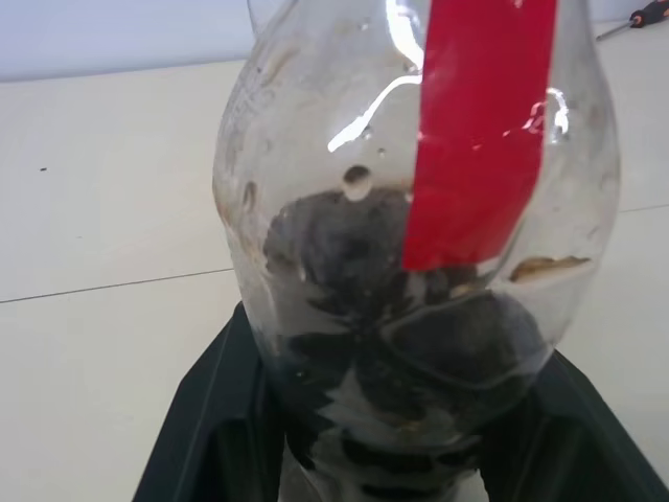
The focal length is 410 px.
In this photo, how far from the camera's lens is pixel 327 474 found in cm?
6.8

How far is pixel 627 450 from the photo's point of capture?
0.063m

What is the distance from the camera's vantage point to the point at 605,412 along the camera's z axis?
0.220ft

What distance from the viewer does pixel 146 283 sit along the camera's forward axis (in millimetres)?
203

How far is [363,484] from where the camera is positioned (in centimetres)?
6.6

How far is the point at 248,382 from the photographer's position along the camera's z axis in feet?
0.208

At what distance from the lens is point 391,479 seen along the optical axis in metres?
0.065

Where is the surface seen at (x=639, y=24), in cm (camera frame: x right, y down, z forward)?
(34.3, -25.8, 45.7)

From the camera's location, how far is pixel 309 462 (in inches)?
2.69

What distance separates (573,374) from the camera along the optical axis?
7.4 centimetres
